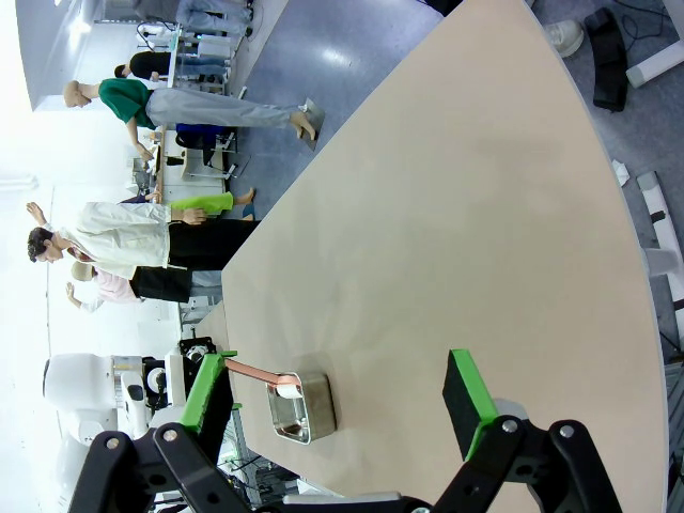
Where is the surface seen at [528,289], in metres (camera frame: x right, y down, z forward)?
(0.166, 0.022, 0.321)

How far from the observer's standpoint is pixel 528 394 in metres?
0.316

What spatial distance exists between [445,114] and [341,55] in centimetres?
211.9

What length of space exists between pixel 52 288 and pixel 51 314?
0.369 meters

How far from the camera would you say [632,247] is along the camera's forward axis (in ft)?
0.774

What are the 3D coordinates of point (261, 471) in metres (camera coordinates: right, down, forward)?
(-0.536, 1.361, 2.260)

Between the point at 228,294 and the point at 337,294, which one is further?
the point at 228,294

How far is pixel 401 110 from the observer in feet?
1.520

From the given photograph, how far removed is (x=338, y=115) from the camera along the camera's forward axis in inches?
88.25

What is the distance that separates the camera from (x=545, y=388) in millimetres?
302

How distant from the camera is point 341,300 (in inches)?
23.41

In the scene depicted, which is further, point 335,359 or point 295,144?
point 295,144

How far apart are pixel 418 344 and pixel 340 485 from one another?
348 millimetres

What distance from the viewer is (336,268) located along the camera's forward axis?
61.0cm

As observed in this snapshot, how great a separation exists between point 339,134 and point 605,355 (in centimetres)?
48.8

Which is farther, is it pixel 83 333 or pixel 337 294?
pixel 83 333

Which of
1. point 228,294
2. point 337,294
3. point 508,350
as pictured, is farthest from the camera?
point 228,294

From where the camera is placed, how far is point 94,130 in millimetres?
4345

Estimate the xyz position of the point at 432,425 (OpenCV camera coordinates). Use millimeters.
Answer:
(106, 191, 425)

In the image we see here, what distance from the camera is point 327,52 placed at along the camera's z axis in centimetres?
233.0

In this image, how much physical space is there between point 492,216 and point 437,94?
0.161m

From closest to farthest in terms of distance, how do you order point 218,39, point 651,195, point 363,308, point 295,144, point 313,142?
point 363,308 → point 651,195 → point 313,142 → point 295,144 → point 218,39

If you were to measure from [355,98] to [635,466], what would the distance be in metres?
2.163
